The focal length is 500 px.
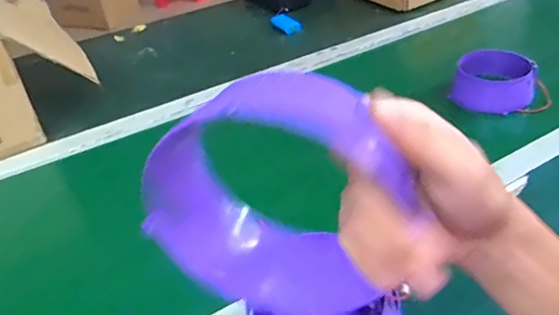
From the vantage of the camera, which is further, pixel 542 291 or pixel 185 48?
pixel 185 48

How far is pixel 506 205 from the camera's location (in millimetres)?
262

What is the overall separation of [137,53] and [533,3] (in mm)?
1070

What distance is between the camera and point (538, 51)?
57.55 inches

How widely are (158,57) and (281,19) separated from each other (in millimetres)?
266

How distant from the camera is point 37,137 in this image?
78.3 centimetres

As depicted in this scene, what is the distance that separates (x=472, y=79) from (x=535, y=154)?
0.157m

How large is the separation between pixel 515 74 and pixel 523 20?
2.552 ft

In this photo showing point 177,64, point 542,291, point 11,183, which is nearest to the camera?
point 542,291

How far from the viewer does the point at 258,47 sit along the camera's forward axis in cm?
100.7

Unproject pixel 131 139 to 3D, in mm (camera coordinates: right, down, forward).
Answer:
(-233, -28, 813)

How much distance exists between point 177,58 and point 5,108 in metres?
0.349

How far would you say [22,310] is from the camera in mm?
718

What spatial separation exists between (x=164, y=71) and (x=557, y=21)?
3.578 feet

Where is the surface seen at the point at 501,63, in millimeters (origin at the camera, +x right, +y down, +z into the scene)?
(349, -147, 764)

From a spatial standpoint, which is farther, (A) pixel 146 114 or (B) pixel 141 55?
(B) pixel 141 55

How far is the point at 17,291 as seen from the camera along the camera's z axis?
0.722 meters

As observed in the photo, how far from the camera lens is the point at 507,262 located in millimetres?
276

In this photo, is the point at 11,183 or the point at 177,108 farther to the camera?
the point at 177,108

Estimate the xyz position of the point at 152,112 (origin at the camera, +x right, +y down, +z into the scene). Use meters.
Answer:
(-0.211, -0.075, 0.855)

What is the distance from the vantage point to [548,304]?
28.0cm

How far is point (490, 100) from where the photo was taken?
28.95 inches

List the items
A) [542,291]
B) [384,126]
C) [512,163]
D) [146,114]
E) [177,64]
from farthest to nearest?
[177,64] > [146,114] > [512,163] > [542,291] > [384,126]
